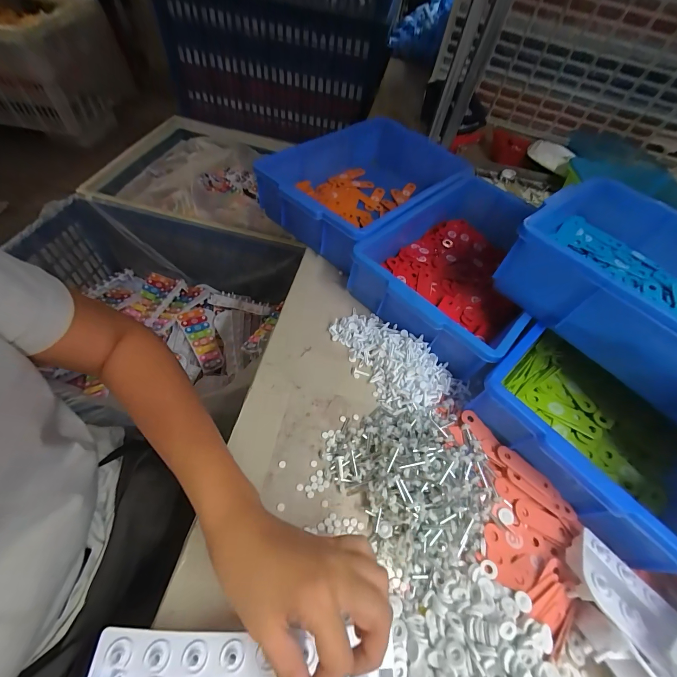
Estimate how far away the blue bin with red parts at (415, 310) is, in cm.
52.9
